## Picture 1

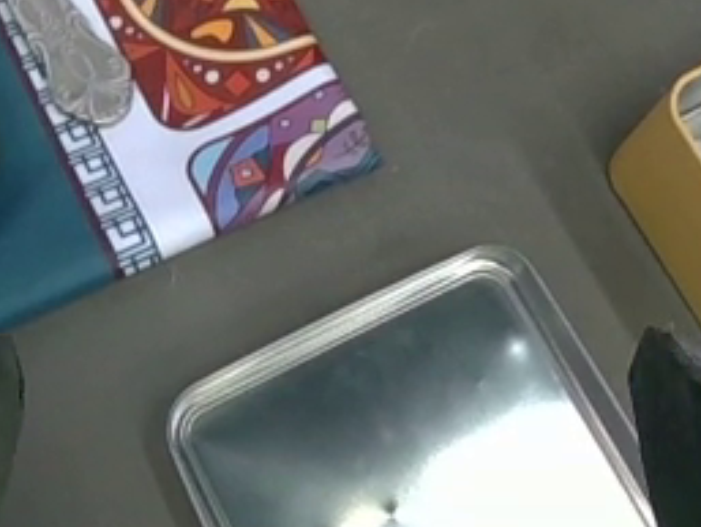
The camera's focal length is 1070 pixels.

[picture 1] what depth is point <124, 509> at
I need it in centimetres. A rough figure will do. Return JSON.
{"estimate_cm": 30}

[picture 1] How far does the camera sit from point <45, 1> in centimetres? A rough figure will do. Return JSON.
{"estimate_cm": 34}

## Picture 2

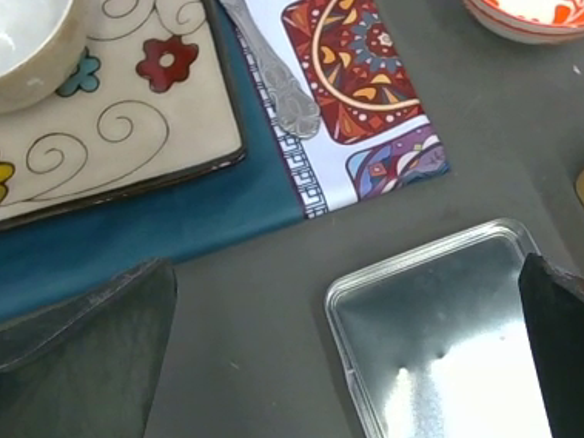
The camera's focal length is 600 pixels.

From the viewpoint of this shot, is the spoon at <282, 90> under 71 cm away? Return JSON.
{"estimate": true}

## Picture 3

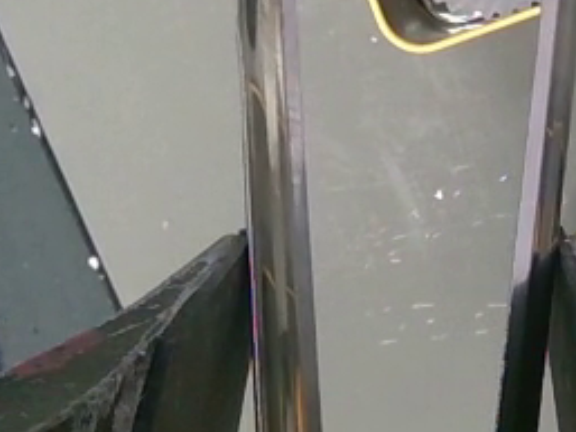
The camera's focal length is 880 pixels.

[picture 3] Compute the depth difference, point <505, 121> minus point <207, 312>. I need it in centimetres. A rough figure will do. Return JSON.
{"estimate_cm": 15}

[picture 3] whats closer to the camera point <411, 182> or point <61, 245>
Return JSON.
{"estimate": "point <411, 182>"}

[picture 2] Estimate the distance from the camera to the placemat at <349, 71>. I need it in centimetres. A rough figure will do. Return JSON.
{"estimate_cm": 36}

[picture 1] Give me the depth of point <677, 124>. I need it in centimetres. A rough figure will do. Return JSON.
{"estimate_cm": 29}

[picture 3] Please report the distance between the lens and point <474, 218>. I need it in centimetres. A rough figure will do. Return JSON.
{"estimate_cm": 29}

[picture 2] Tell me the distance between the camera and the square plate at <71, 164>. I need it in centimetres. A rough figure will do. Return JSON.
{"estimate_cm": 34}

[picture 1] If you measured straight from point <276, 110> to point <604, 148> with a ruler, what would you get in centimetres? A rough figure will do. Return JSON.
{"estimate_cm": 11}

